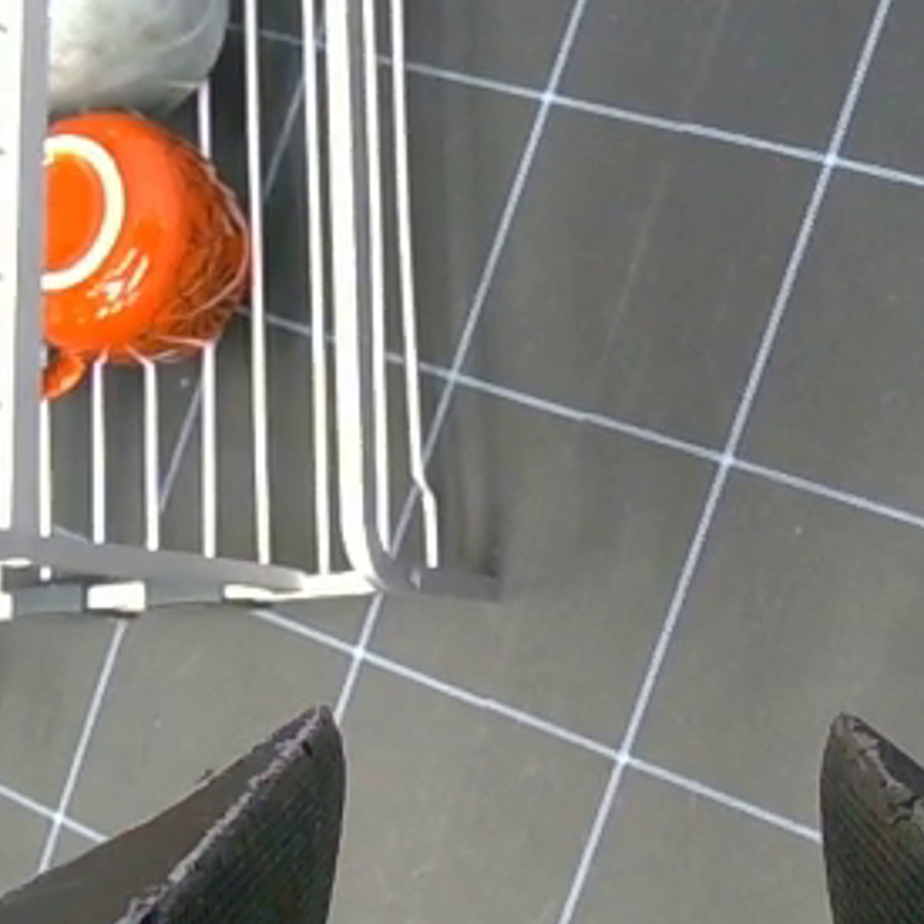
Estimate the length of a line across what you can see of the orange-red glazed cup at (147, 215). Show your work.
Real size ≈ 7.7 cm
Opposite edges: (147, 122), (147, 357)
Size in the image = 357 - 122 = 235 px
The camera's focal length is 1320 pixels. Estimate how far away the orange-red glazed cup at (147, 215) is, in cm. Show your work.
Depth = focal length * real size / size in the image = 1320 * 7.7 / 235 = 43.3 cm
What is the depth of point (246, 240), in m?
0.471
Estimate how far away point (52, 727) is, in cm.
53.3
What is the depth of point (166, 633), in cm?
51.8
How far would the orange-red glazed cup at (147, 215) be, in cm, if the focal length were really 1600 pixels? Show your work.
Depth = focal length * real size / size in the image = 1600 * 7.7 / 235 = 52.4 cm
